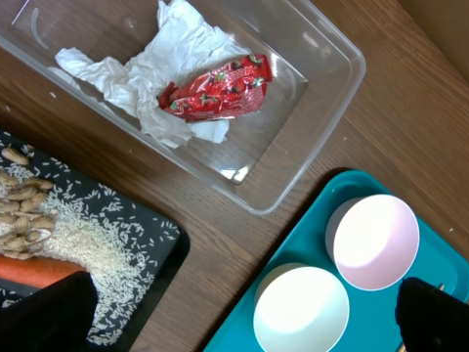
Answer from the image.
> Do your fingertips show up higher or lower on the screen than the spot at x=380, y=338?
Higher.
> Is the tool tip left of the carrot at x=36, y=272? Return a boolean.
False
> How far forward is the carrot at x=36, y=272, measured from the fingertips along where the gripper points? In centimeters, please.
17.5 centimeters.
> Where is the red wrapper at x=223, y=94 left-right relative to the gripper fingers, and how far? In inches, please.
1.0 inches left.
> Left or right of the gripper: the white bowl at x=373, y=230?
Right.
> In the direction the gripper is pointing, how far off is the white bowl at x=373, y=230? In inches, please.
10.8 inches.
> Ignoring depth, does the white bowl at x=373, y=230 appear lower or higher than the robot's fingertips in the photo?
Higher.
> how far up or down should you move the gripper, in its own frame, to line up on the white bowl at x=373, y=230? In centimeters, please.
17.5 centimeters down.
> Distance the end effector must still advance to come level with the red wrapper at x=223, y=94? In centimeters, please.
24.3 centimeters.
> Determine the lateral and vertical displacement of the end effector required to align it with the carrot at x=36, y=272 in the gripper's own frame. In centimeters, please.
21.6 centimeters left / 15.7 centimeters down.
